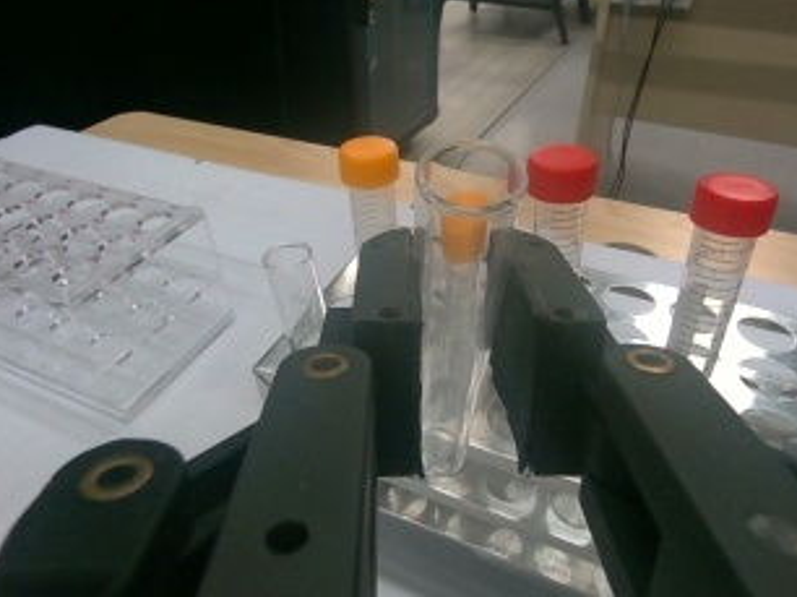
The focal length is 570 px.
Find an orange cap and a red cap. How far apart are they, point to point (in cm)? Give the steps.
Orange cap: at (371, 152), depth ~ 19.4 cm
Red cap: at (733, 207), depth ~ 15.2 cm
Offset across the image ~ 10.4 cm
Depth offset = 19.4 - 15.2 = 4.2 cm
Distance = sqrt(offset across the image**2 + depth offset**2) = sqrt(10.4**2 + 4.2**2) = 11.2 cm
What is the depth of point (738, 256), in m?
0.160
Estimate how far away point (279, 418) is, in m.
0.062
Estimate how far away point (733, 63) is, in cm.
125.6
